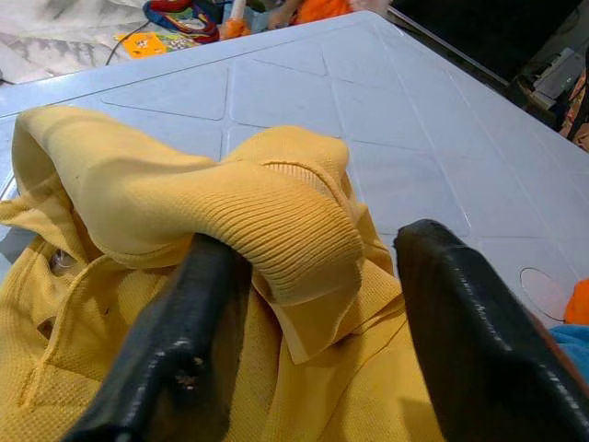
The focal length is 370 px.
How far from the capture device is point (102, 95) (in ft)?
0.84

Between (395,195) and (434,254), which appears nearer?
(434,254)

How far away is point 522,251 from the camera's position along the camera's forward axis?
32.3 cm

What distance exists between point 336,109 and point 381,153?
0.209ft

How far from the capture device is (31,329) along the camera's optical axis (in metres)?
0.13

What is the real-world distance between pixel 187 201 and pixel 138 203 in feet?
0.07

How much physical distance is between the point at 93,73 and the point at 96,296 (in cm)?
19.6

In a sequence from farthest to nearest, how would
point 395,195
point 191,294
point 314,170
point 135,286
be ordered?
point 395,195, point 135,286, point 314,170, point 191,294

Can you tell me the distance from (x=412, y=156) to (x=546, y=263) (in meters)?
0.15

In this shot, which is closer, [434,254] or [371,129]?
[434,254]

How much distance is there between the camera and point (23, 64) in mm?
1301

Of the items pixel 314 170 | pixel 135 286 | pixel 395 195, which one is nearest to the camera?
pixel 314 170

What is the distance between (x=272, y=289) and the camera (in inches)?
3.07

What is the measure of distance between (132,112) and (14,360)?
0.618 ft

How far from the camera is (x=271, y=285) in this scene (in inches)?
3.02

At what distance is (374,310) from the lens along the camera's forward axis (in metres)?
0.16

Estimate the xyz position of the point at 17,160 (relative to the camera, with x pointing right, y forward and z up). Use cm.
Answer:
(-13.0, 17.5, 2.7)

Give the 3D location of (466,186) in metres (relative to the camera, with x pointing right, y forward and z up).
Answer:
(0.166, 0.359, 0.030)

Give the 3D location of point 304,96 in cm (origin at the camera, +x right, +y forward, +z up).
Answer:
(1.0, 35.5, 11.6)

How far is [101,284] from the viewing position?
0.468 ft

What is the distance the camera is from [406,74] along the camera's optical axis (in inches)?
19.12

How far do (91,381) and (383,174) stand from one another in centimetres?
26.4

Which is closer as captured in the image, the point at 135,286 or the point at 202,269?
the point at 202,269
